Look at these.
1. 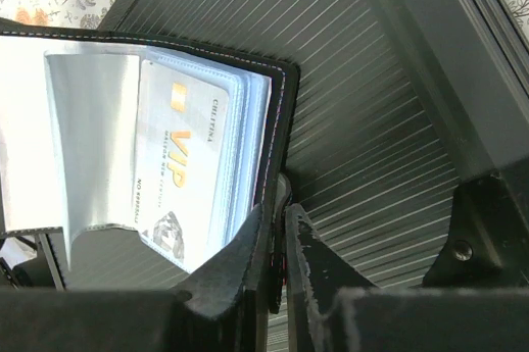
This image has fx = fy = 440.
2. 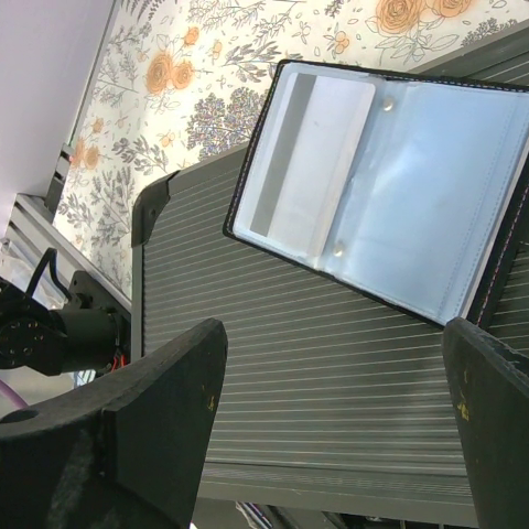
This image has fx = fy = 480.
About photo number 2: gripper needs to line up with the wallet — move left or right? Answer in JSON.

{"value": "right"}

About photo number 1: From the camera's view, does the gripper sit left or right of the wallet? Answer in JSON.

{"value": "right"}

